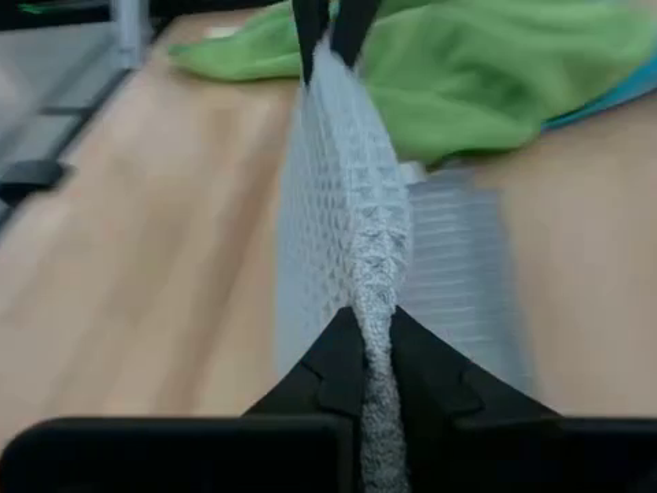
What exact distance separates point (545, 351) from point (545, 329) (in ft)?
0.035

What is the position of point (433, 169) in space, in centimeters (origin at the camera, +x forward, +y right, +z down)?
(27.0, 6.3, -4.7)

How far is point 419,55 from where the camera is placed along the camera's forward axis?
0.304 m

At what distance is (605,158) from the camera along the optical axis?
9.99 inches

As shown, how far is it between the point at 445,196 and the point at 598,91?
11.7 cm

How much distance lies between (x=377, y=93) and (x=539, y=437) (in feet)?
0.949

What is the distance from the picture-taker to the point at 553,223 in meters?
0.230

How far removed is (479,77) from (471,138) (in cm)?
5.1

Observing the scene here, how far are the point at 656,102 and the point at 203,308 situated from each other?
0.300 m

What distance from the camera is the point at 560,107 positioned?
0.877 ft

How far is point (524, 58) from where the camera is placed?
26.6cm

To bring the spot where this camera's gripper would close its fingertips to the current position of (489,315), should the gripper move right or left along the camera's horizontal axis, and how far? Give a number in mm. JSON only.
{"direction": "right", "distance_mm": 64}

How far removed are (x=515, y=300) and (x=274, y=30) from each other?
29.9 centimetres

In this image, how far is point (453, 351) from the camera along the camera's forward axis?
3.16 inches

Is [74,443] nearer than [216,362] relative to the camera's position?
Yes

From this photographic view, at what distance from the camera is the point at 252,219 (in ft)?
0.875

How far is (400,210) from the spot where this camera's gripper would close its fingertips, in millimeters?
31

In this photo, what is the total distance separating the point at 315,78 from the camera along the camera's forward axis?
0.162m

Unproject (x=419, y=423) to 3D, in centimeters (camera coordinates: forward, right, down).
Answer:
(7.1, 1.5, 2.9)

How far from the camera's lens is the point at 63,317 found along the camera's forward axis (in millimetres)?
242

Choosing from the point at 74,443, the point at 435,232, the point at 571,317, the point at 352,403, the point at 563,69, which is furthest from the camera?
the point at 563,69

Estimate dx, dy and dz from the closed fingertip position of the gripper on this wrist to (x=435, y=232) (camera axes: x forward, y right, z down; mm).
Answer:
(129, 48, -27)

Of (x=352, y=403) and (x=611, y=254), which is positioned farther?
(x=611, y=254)

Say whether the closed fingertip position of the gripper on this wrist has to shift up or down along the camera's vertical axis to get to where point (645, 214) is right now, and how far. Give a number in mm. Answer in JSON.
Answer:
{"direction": "up", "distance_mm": 36}

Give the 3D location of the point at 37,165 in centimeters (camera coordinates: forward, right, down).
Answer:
(32.8, -21.9, -6.1)

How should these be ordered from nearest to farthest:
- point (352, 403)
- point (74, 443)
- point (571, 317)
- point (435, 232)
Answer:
point (74, 443) → point (352, 403) → point (571, 317) → point (435, 232)
